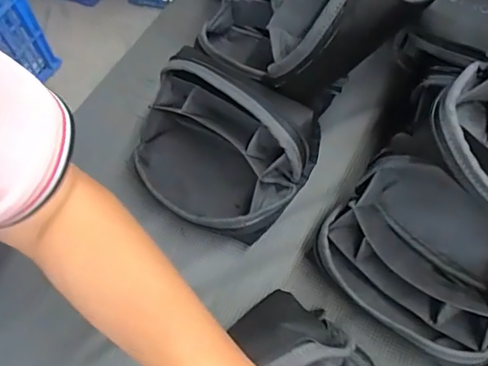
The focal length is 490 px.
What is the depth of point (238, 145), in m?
0.414
